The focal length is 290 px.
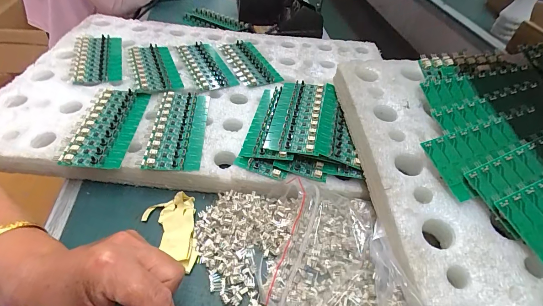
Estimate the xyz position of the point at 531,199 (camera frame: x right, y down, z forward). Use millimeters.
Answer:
(218, 39, 246)

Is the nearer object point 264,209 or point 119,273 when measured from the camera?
point 119,273

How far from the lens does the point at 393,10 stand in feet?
2.697

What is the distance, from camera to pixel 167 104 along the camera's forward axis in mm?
395

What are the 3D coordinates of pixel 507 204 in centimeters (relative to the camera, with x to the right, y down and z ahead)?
(19.6, 4.3, 24.5)

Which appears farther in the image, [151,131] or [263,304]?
[151,131]

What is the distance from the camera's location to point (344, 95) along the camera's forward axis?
1.206ft

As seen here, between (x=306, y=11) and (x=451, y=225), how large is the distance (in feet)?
1.648

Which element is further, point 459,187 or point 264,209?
point 264,209

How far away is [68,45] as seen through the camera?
1.606 ft

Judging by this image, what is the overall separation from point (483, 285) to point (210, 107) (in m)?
0.346

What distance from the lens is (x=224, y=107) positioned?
412 millimetres

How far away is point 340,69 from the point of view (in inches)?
15.32

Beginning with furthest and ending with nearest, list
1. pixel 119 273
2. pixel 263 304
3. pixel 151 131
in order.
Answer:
pixel 151 131, pixel 263 304, pixel 119 273

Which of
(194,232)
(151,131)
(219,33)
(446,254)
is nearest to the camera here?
(446,254)

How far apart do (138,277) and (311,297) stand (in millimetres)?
154

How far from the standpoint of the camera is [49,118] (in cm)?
36.2

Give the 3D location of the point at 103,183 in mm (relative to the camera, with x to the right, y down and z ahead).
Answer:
(-197, 36, 345)

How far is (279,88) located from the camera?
429 mm

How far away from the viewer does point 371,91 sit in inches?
14.04

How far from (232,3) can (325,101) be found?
1.596 ft

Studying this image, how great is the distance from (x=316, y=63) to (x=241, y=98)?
0.171 meters

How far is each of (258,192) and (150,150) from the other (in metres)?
0.131
